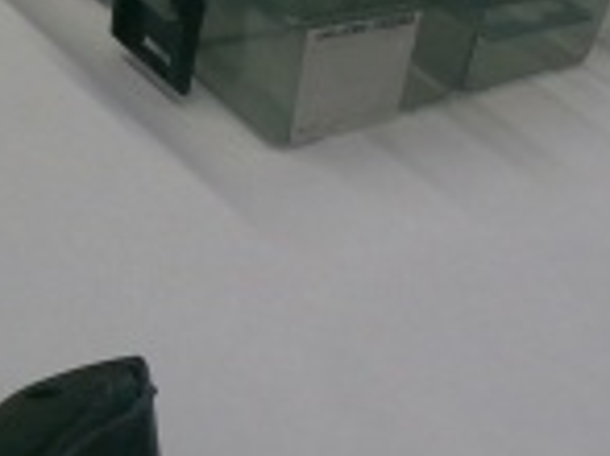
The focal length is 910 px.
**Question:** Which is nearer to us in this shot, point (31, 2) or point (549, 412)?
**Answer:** point (549, 412)

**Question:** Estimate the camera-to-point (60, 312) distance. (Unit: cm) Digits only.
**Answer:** 17.4

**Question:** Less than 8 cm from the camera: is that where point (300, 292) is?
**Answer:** No

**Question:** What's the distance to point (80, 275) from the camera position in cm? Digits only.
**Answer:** 18.3

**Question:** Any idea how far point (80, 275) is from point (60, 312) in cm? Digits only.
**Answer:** 1.1

